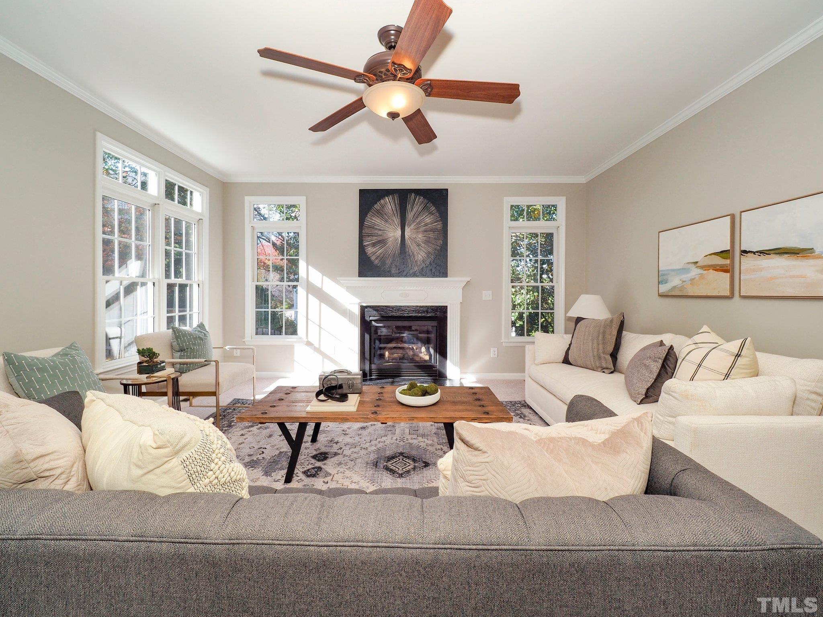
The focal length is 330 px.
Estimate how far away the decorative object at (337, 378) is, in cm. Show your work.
Opposite edges: (318, 379), (362, 382)
Real size ≈ 31.8 cm
Size in the image = √((362 - 318)² + (382 - 379)²) = 44 px
Depth = focal length × real size / size in the image = 330 × 31.8 / 44 = 238.5 cm
